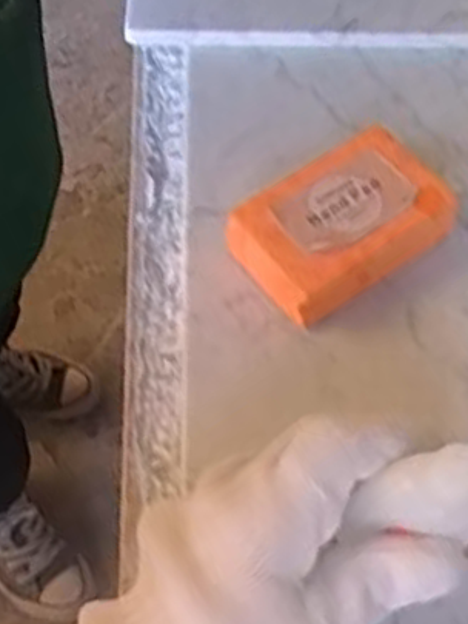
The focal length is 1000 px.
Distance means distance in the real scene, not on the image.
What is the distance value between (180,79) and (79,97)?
1.20 m

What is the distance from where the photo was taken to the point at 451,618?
0.38 meters

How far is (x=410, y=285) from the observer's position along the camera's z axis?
47.9 cm

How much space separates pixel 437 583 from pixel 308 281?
0.476 feet

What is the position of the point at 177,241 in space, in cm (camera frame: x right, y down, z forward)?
(-2.8, -3.5, 49.5)

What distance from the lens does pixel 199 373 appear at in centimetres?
44.2

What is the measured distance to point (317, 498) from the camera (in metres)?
0.32

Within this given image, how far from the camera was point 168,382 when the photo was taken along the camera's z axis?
45.3cm

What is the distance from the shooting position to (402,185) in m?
0.47

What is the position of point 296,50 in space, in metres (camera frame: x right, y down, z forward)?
(0.035, -0.147, 0.559)

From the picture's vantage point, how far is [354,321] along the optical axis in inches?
18.27

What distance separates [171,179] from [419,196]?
0.13 m

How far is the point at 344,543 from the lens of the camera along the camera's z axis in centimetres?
34.7

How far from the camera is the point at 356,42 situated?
565 mm

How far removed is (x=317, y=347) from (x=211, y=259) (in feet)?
0.23

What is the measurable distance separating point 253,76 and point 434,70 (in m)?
0.10

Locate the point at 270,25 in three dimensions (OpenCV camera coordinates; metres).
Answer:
(0.020, -0.163, 0.564)
